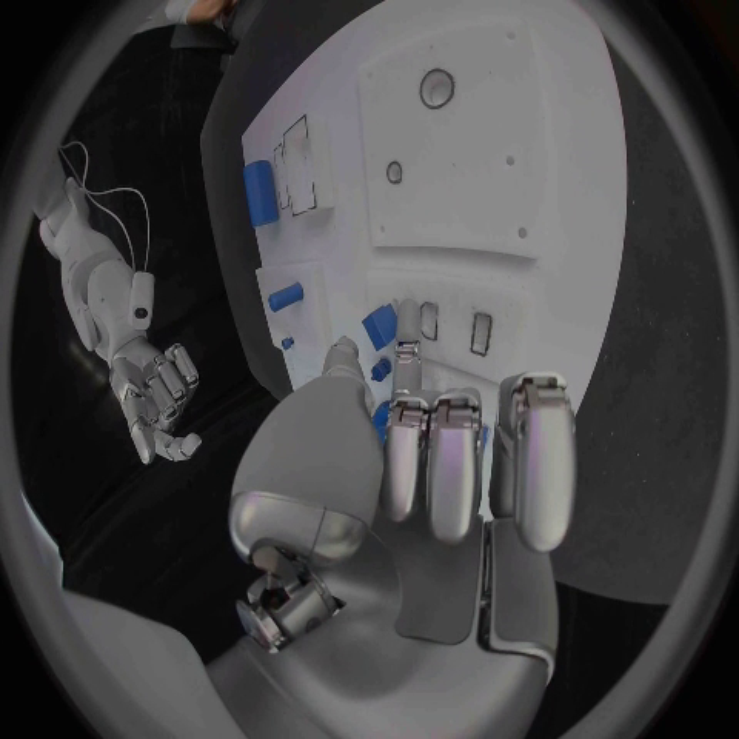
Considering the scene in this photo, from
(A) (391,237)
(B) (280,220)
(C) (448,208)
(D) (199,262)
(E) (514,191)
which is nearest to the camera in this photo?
(E) (514,191)

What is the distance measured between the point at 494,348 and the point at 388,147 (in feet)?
0.395

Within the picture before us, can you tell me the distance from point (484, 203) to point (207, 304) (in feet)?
3.488

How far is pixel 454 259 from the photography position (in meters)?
0.115

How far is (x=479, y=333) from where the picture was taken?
0.391 ft

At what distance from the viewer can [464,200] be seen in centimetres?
9.1

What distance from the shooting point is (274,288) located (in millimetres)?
247

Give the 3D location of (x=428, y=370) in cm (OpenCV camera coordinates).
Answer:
(4.4, -0.1, 16.0)

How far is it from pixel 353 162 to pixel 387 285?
0.266 feet

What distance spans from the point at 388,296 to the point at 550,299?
10.8 centimetres

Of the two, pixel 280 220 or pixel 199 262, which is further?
pixel 199 262

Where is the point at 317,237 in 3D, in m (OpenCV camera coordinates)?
(-0.051, -0.101, 0.179)

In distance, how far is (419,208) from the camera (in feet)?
0.358

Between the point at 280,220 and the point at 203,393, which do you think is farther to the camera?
the point at 203,393

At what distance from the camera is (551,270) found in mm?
80

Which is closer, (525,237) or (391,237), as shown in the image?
(525,237)

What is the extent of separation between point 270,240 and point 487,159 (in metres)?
0.248

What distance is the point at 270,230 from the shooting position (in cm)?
22.1

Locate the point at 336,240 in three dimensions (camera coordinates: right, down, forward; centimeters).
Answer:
(-3.1, -9.1, 16.7)

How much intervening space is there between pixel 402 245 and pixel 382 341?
0.054 meters

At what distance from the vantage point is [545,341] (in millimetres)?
96

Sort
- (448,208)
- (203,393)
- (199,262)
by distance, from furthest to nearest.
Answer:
(203,393)
(199,262)
(448,208)

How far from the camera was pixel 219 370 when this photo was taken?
0.929 metres
